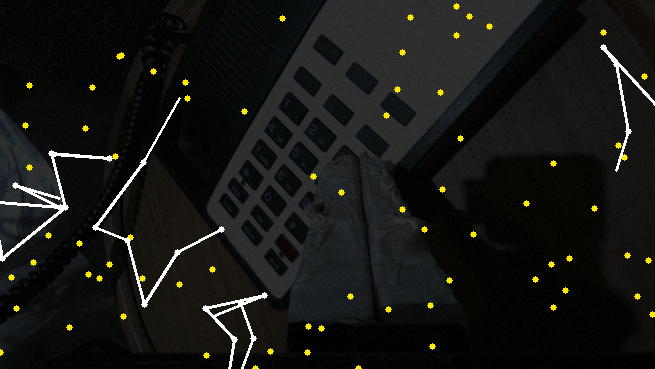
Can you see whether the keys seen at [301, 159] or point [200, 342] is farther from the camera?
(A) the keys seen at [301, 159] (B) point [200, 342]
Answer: B
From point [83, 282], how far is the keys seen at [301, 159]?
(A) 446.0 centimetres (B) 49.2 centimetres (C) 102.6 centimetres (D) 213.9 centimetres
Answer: B
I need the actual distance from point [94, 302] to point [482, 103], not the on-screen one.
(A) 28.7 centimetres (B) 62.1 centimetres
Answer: B
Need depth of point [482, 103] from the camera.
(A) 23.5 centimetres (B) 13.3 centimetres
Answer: B
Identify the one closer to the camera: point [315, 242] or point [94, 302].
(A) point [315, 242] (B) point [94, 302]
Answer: A
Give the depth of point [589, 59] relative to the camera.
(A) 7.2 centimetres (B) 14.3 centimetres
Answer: B
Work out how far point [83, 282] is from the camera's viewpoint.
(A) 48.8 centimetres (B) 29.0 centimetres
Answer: A
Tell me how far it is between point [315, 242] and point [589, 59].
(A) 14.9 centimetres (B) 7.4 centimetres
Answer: A
